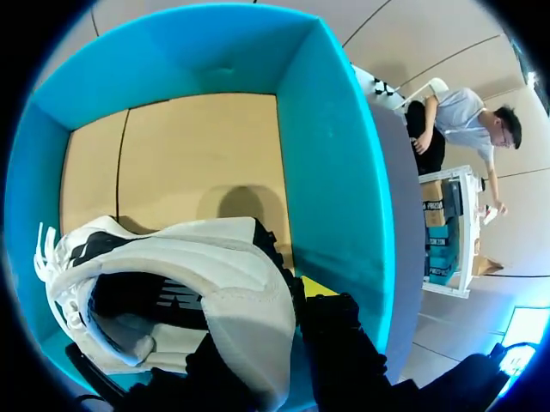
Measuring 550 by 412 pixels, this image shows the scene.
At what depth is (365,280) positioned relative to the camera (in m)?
0.096

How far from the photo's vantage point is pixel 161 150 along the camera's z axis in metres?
0.163

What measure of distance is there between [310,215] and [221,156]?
0.118m

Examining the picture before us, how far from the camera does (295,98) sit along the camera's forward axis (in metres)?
0.158

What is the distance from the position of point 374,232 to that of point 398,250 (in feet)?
0.834

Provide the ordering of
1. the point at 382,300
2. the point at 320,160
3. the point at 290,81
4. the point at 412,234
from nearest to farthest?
the point at 382,300 < the point at 320,160 < the point at 290,81 < the point at 412,234

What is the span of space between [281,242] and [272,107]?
0.172m

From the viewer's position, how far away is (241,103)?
19.6 centimetres

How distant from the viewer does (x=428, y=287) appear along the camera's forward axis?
89.1cm

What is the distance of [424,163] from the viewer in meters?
0.984

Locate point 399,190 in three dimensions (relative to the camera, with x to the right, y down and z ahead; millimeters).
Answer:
(210, -38, 291)

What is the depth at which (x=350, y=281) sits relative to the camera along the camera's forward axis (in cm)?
11.1

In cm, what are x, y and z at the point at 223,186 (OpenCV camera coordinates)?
(-6.9, -2.6, 18.6)

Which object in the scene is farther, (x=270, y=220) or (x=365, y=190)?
(x=270, y=220)

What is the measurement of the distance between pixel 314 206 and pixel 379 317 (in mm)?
100

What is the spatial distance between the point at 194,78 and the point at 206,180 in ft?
0.412

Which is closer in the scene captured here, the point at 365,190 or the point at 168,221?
the point at 365,190

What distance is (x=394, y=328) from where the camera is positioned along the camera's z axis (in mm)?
276

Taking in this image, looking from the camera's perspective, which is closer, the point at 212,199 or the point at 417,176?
the point at 212,199

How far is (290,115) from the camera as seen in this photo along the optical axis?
0.174 m

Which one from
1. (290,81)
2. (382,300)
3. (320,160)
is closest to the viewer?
(382,300)

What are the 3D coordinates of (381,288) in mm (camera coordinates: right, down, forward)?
(52, 43, 84)

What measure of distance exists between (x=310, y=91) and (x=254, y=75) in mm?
90
